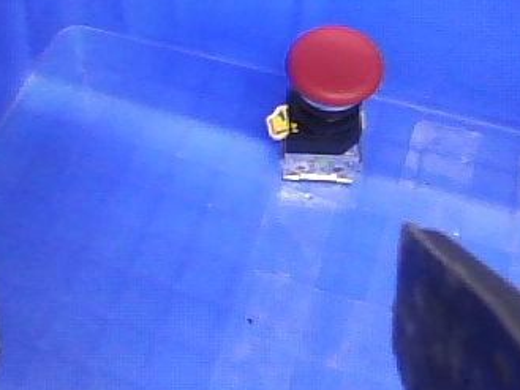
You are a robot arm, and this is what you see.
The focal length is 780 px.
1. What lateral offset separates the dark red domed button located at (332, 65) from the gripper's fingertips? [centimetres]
right: 5.7 cm
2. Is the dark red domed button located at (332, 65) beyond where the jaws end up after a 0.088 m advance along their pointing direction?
yes
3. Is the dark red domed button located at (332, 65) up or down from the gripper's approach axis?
down
